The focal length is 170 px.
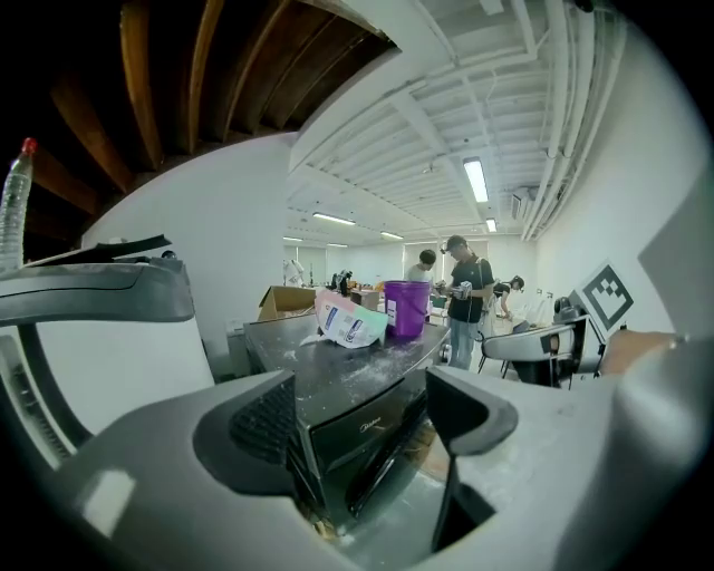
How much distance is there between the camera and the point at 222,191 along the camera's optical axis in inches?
39.81

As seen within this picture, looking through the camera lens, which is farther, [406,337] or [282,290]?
[282,290]

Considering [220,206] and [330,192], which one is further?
[330,192]

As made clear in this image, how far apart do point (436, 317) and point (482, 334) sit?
1.14 metres

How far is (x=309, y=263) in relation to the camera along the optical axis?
4.74 meters

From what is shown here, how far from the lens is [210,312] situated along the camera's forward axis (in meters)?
1.06

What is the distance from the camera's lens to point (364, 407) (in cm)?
23.0

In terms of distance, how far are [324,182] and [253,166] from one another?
1.52m

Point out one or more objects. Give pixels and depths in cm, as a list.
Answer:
- drawer (363, 429): 22.8 cm

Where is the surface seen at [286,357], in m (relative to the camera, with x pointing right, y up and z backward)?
(-0.167, -0.160, -0.353)

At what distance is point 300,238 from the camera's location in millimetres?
4370

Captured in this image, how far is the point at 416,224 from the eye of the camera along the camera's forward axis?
444.1 cm

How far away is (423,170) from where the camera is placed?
6.763 ft

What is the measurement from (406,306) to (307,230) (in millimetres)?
4473

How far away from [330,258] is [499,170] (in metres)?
4.41

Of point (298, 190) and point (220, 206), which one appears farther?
point (298, 190)

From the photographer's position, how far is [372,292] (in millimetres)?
4668

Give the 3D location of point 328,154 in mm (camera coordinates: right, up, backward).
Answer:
(-403, 1769, -1867)
